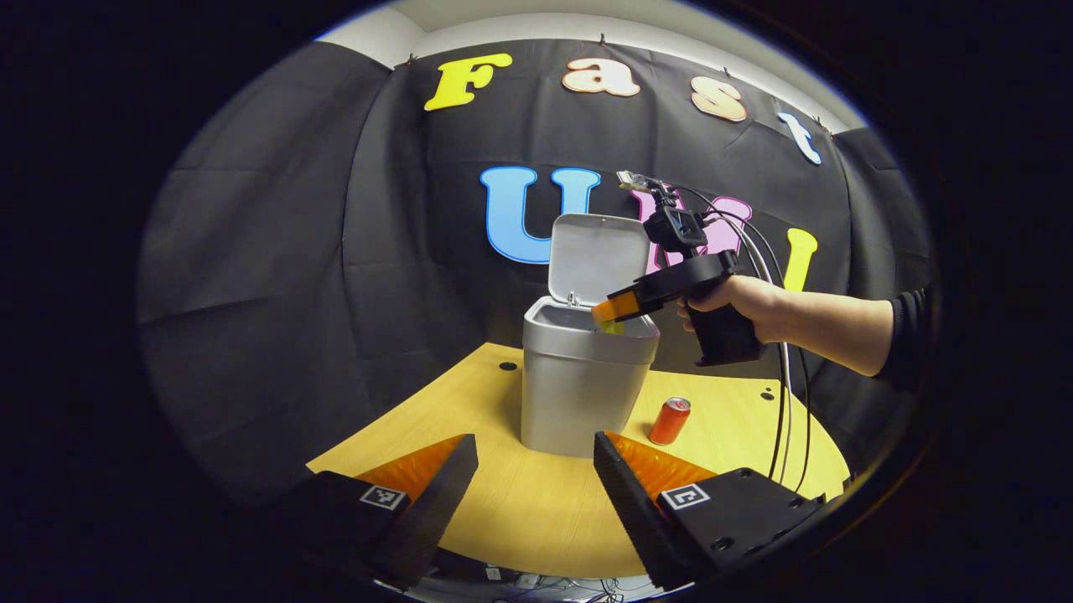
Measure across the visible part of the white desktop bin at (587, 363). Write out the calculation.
Actual size ≈ 19.3 cm
Edges: (524, 328), (657, 343)
Apparent size = √((657 - 524)² + (343 - 328)²) = 134 px
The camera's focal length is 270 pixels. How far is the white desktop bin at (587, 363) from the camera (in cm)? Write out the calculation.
Depth = focal length × actual size / apparent size = 270 × 19.3 / 134 = 38.9 cm
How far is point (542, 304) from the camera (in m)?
0.517
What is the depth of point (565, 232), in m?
0.506
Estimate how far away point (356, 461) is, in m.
0.342
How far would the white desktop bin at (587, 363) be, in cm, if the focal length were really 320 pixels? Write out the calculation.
Depth = focal length × actual size / apparent size = 320 × 19.3 / 134 = 46.1 cm
